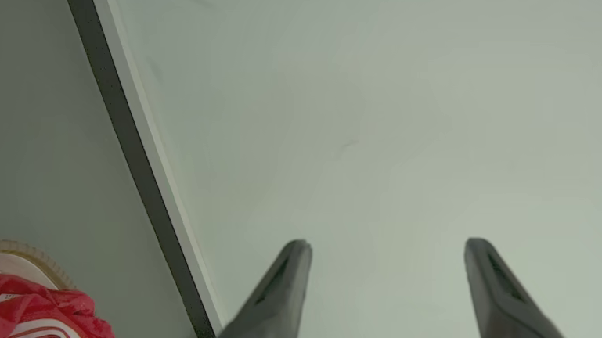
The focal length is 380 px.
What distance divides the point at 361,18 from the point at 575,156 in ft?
1.191

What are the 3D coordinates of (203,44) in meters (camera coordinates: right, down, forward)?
(-0.132, -0.175, 0.605)

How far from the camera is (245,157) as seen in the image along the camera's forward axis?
654 mm

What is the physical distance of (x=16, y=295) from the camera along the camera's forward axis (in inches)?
15.33

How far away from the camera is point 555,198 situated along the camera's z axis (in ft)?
1.728

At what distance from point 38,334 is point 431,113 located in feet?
1.677

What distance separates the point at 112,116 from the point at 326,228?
1.261ft

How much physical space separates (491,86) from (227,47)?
0.375m

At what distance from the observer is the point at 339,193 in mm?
629

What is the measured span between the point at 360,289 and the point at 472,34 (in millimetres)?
465

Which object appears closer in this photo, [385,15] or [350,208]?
[385,15]

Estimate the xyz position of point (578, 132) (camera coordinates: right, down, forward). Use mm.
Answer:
(393, -57, 488)

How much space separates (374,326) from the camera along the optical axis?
71.3 centimetres

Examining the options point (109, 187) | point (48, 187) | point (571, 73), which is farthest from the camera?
point (109, 187)

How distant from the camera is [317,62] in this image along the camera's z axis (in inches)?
22.28

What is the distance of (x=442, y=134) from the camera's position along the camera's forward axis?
54.7 cm

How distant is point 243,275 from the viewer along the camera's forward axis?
0.752m

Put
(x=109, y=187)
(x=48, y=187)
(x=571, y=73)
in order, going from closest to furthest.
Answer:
(x=571, y=73)
(x=48, y=187)
(x=109, y=187)

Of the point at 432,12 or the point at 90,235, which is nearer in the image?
the point at 432,12

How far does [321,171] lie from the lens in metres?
0.624

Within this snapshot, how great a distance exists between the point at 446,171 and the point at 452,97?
11.2 centimetres

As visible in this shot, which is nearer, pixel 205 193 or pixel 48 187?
pixel 48 187

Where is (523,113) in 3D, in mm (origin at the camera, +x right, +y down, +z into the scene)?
(312, -82, 503)
